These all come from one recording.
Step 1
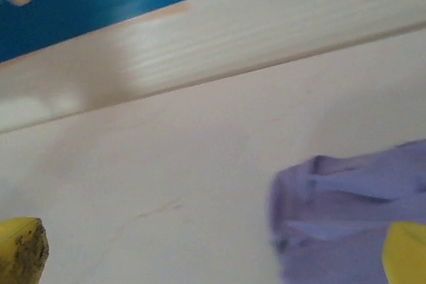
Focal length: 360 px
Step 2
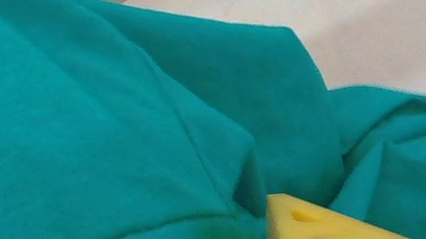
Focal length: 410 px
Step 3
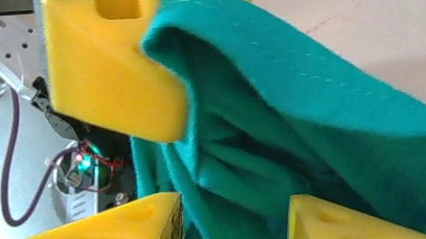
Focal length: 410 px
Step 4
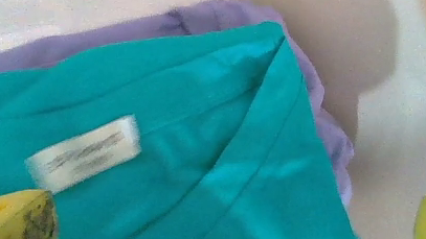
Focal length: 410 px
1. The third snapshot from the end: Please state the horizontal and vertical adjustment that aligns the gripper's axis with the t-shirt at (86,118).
Left by 2.5 cm / up by 3.4 cm.
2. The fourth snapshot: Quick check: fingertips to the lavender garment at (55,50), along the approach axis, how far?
10.8 cm.
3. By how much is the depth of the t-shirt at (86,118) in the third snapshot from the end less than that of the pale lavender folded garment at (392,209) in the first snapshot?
20.0 cm.
